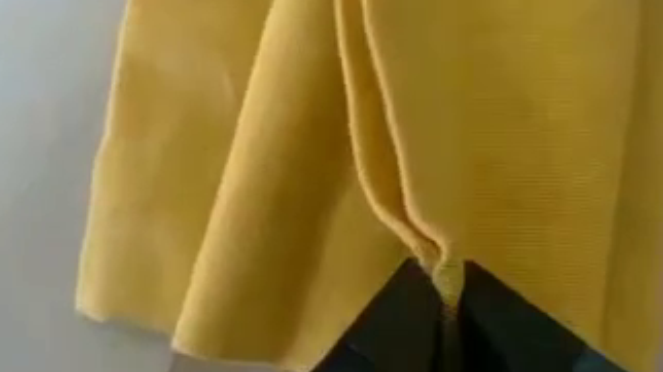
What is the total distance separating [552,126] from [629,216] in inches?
1.08

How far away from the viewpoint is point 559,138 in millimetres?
121

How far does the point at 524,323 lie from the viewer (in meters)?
0.079

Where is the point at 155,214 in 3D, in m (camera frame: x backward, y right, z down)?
(-0.135, -0.035, 0.006)

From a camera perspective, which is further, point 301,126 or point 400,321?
point 301,126

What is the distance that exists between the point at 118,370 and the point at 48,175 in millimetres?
43

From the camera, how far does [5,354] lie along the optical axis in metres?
0.140

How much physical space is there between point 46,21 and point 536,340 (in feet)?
0.400

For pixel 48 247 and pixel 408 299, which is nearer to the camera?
pixel 408 299

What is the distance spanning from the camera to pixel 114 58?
14.5 cm

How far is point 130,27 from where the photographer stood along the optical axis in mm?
139

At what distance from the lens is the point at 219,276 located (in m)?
0.128

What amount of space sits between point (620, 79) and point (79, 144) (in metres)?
0.111

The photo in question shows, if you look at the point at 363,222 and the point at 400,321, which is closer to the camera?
the point at 400,321

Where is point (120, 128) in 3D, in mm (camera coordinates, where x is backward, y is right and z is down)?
(-137, -42, -12)

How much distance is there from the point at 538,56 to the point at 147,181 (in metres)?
0.080

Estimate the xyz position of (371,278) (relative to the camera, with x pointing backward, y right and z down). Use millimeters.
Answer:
(-127, 8, 18)

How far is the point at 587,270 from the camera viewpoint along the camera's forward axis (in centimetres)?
11.8

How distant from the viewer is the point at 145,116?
0.449ft

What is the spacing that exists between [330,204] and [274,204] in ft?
0.035

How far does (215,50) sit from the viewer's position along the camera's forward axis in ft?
0.450
